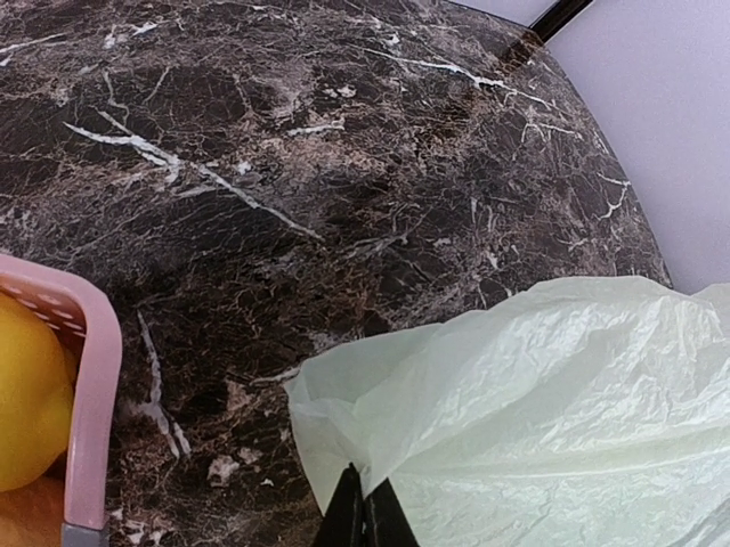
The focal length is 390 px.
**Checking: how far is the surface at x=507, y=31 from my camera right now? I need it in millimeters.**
455

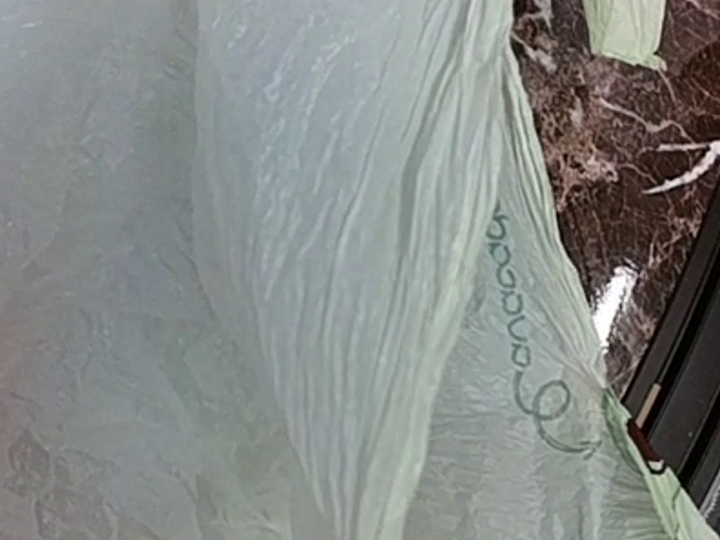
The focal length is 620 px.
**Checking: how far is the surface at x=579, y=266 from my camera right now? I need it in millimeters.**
247

